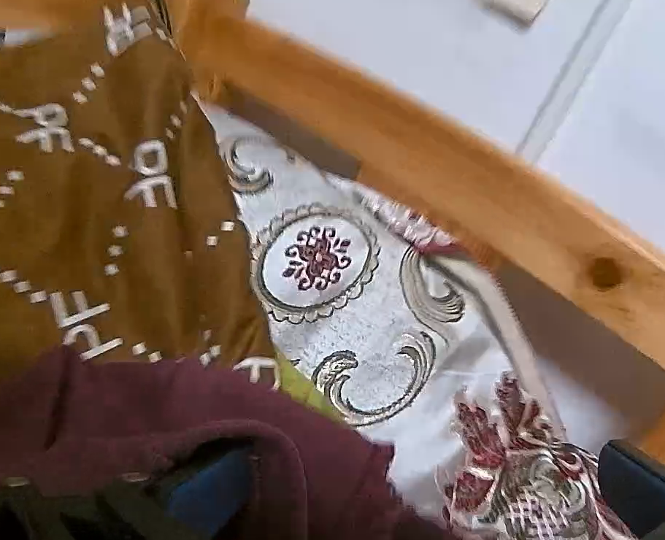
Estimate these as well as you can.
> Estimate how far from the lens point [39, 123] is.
~0.226 metres
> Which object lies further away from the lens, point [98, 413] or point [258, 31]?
point [258, 31]
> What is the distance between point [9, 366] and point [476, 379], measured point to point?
~0.240 metres
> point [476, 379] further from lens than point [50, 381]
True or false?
true
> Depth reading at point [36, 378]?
~0.188 metres
